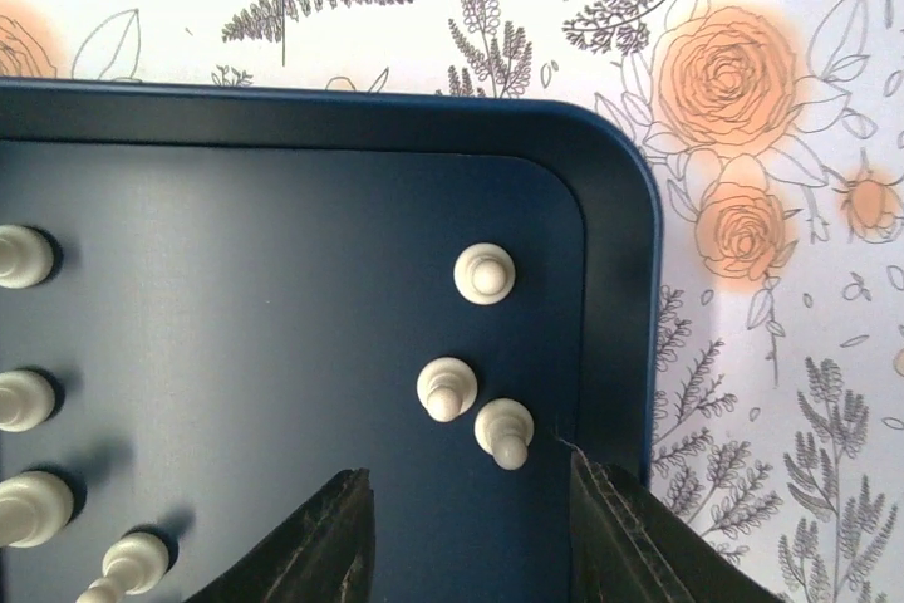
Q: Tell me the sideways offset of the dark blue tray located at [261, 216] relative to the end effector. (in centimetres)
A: For the dark blue tray located at [261, 216]: 5.9 cm to the left.
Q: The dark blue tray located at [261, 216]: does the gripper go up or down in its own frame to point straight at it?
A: In the gripper's own frame, the vertical direction toward the dark blue tray located at [261, 216] is up.
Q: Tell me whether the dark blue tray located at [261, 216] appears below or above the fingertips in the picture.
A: The dark blue tray located at [261, 216] appears above the fingertips in the picture.
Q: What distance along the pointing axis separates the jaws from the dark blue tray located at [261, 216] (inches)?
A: 2.5 in more.
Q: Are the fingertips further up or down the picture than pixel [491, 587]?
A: The fingertips are further up in the picture.
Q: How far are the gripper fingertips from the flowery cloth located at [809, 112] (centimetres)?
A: The gap is 13.7 cm.
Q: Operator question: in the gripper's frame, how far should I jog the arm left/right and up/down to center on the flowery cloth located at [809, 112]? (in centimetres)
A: To line the gripper up with the flowery cloth located at [809, 112] in its own frame, it should move 8.9 cm to the right and 5.7 cm up.
